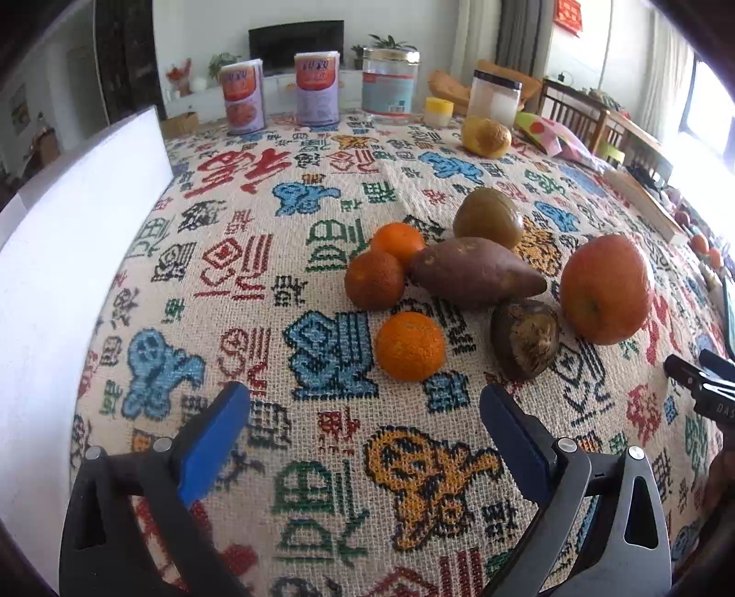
Left/right direction to push the mandarin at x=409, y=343 to the big red apple: right.
The big red apple, as compared with the sweet potato, is found further to the right in the image.
From the camera's view, relative to the big red apple, the greenish fruit at x=488, y=214 is on the left.
Vertical direction in the photo, the mandarin to the greenish fruit at x=488, y=214: up.
